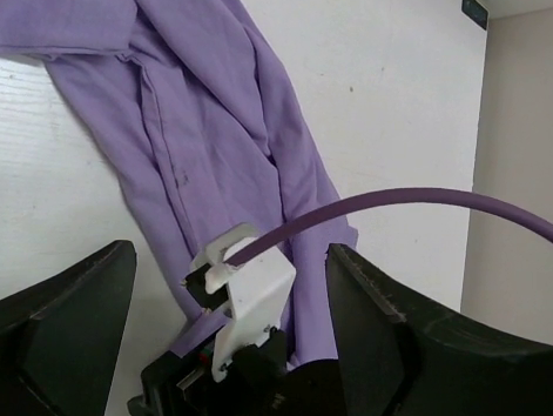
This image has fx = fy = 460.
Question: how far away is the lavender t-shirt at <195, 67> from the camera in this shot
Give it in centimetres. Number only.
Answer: 34.1

